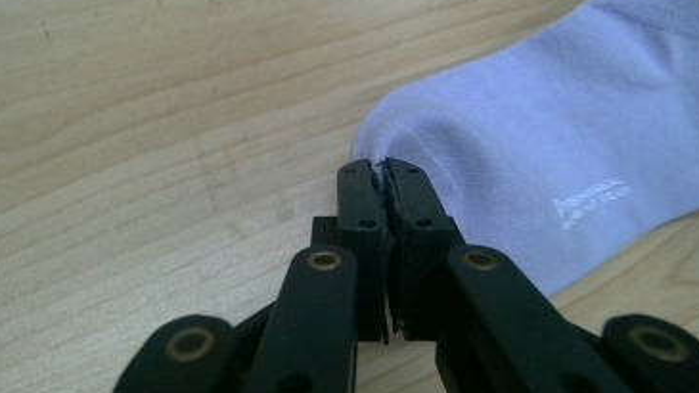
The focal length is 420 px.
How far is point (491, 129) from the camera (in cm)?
13.8
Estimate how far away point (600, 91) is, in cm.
15.7
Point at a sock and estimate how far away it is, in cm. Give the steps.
Position in the image: (569, 137)
Edges: (529, 39), (631, 239)
Size in pixels = √((631 - 529)² + (239 - 39)²) = 225 px
Actual size ≈ 8.3 cm
Distance = focal length · actual size / size in pixels = 420 · 8.3 / 225 = 15.5 cm
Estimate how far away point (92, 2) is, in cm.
16.4
